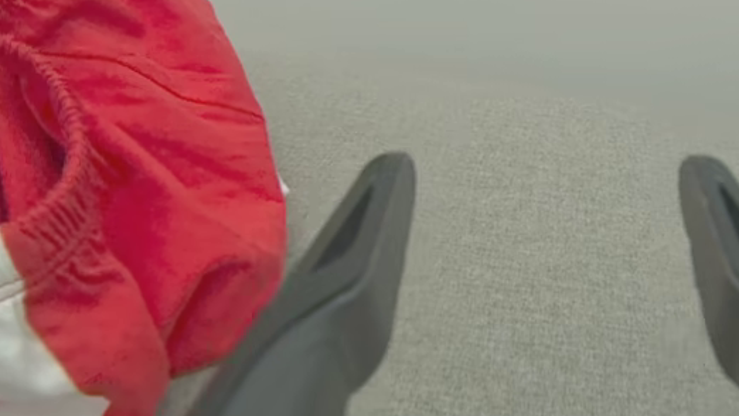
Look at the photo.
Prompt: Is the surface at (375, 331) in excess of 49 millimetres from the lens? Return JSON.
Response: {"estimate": true}

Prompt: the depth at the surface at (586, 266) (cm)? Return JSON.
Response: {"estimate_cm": 27.0}

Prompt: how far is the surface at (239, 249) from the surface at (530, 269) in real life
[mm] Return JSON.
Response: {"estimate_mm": 108}

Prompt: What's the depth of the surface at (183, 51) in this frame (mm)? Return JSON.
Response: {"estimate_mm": 284}

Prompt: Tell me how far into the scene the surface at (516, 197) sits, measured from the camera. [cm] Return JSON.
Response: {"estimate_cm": 31.0}

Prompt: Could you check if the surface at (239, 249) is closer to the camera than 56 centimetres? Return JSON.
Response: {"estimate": true}

